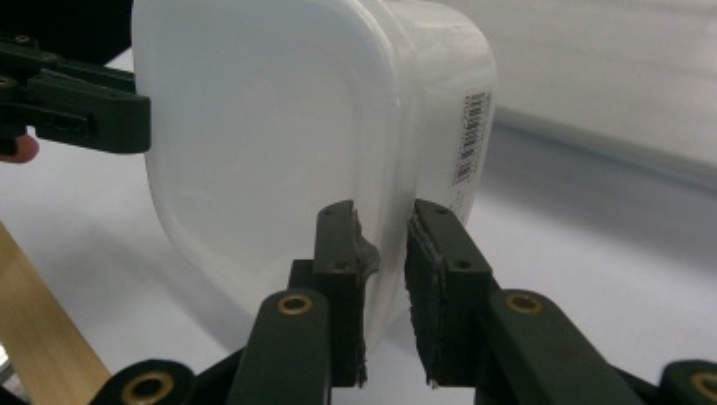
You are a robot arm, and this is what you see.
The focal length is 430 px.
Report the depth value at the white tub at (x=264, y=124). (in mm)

Looks like 140 millimeters.

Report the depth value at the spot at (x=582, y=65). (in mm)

Its depth is about 262 millimeters.

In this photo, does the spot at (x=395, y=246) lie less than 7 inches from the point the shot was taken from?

yes

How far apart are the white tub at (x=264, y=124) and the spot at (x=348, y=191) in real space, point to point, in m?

My estimate is 0.044 meters.

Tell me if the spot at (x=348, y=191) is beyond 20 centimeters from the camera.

no

